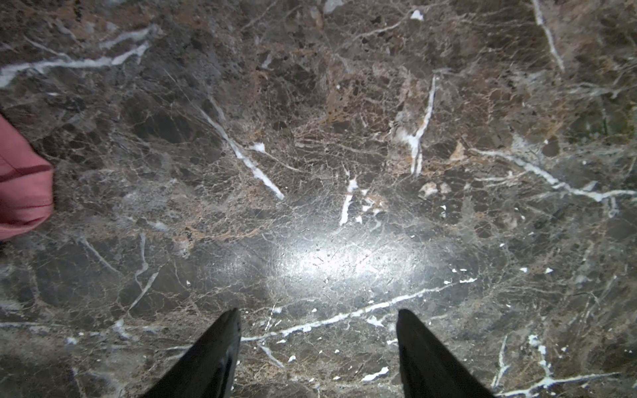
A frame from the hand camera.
Prompt: depth from camera for the spot at pixel (229,352)
1. 7.2 inches
2. 15.3 inches
3. 3.4 inches
4. 32.5 inches
Response: 3

Prompt: Depth to the spot at pixel (158,313), please.
1. 3.8 inches
2. 7.7 inches
Response: 2

Prompt: How far into the scene is the spot at pixel (479,145), counting from the camera?
1. 7.2 inches
2. 4.1 inches
Response: 1

